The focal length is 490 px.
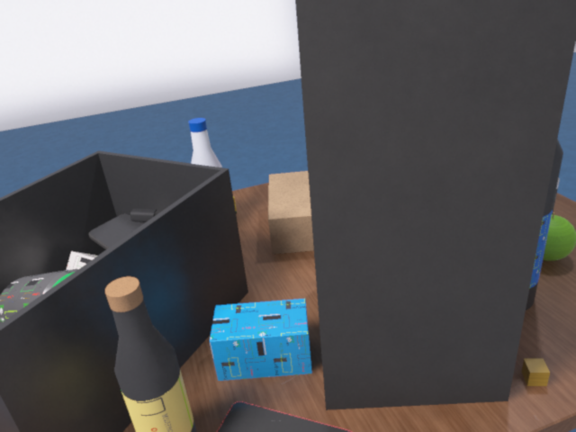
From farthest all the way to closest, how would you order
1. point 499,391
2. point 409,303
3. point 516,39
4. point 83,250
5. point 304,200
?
1. point 304,200
2. point 83,250
3. point 499,391
4. point 409,303
5. point 516,39

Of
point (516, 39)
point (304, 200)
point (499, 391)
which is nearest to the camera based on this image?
point (516, 39)

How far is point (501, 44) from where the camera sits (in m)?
0.38

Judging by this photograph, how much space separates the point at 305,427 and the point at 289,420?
0.069ft

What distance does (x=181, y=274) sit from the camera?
635 mm

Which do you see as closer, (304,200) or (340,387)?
(340,387)

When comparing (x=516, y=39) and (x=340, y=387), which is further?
(x=340, y=387)

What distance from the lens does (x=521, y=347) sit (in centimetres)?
64.4

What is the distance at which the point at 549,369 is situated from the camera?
23.97 inches

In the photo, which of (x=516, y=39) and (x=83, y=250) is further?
(x=83, y=250)

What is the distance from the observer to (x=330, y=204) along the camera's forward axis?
45.1cm

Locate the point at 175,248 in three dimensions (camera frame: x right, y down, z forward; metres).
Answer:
(-0.142, 0.041, 0.616)

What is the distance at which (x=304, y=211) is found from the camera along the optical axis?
86.7cm

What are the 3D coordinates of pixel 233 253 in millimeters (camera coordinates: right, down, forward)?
(-82, 56, 740)

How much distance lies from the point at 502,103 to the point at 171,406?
0.42 metres

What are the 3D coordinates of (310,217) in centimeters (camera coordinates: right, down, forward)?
(3.9, 0.2, 85.6)

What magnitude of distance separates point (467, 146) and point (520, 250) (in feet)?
0.42

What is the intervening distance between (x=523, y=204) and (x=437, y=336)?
0.17 m

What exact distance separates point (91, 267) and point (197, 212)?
0.574 feet

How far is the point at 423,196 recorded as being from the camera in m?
0.45

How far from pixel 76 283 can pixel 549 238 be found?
678mm

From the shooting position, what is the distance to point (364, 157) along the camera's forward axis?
0.43m

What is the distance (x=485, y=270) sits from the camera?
0.48 meters
